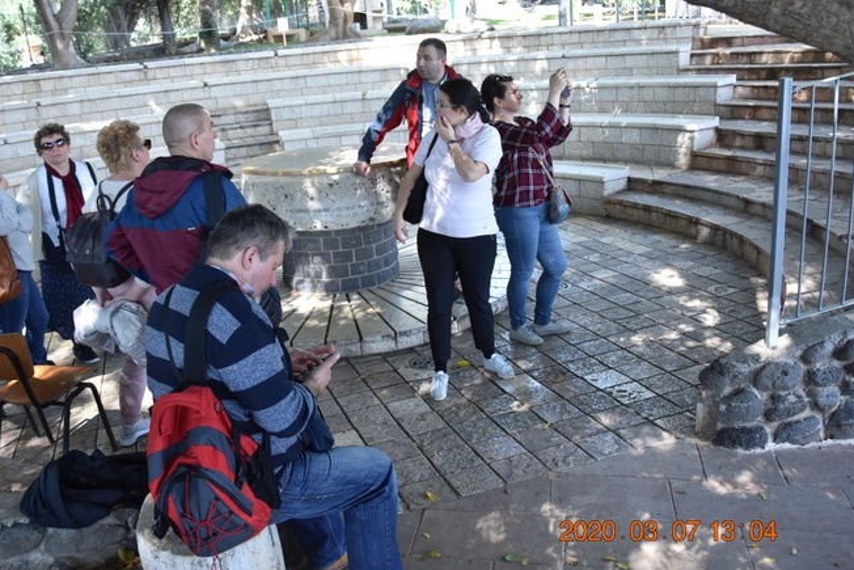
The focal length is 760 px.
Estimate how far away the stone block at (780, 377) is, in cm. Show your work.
Edges: (753, 376), (802, 376)
Real span ≈ 22.9 cm
Span in pixels = 802 - 753 = 49 px
Depth = focal length × real span / span in pixels = 760 × 22.9 / 49 = 355.2 cm
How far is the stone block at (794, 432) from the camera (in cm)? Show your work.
Edges: (772, 436), (822, 426)
Real span ≈ 23.7 cm
Span in pixels = √((822 - 772)² + (436 - 426)²) = 51 px
Depth = focal length × real span / span in pixels = 760 × 23.7 / 51 = 353.2 cm
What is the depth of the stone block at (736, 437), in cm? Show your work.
Edges: (711, 439), (768, 437)
Real span ≈ 26.7 cm
Span in pixels = √((768 - 711)² + (439 - 437)²) = 57 px
Depth = focal length × real span / span in pixels = 760 × 26.7 / 57 = 356.0 cm
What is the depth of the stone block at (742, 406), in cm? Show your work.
Edges: (715, 406), (762, 406)
Real span ≈ 21.7 cm
Span in pixels = 762 - 715 = 47 px
Depth = focal length × real span / span in pixels = 760 × 21.7 / 47 = 350.9 cm
